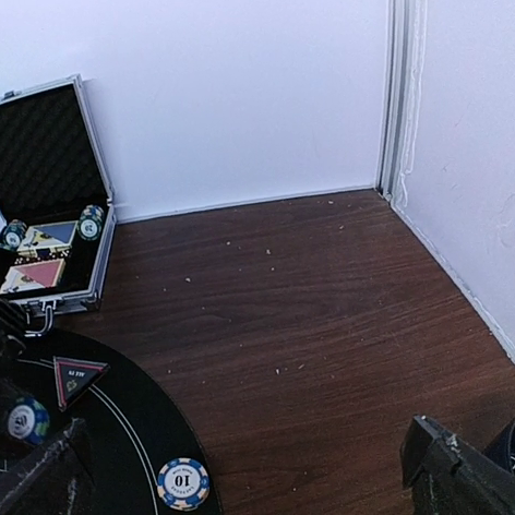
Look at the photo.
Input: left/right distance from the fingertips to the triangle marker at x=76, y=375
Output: left: 17.5cm
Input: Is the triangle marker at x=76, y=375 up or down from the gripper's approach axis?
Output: down
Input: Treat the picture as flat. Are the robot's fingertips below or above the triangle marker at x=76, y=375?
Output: below
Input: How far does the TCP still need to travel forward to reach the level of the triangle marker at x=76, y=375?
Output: 19.5cm
